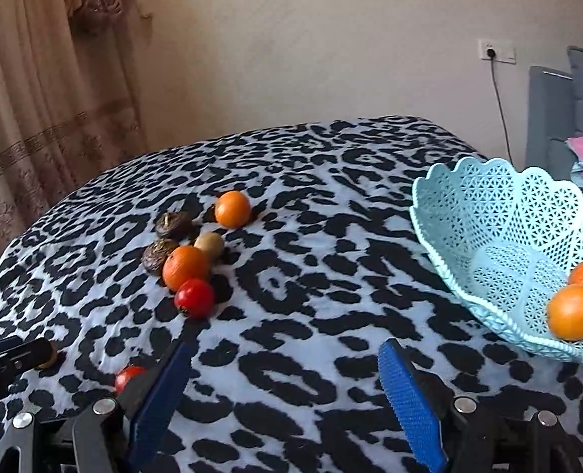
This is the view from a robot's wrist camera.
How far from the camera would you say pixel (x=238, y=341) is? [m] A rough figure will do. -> 0.19 meters
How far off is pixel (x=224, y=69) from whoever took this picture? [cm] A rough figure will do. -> 108 centimeters
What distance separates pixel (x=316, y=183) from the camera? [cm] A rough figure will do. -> 36 centimeters
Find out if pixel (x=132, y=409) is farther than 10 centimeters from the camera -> no
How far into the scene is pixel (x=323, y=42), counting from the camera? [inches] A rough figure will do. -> 39 inches
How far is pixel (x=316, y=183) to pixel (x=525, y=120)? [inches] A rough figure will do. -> 49 inches
